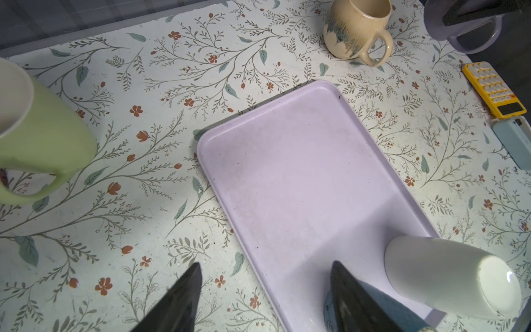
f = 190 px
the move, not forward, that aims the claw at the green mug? 20.3cm to the left, then 3.1cm up
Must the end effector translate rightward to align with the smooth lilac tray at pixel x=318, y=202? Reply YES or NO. YES
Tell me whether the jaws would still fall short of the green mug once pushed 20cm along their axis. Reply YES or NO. NO
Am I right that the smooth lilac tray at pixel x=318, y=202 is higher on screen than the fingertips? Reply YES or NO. YES
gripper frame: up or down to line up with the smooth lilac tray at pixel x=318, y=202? down
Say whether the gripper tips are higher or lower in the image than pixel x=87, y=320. higher
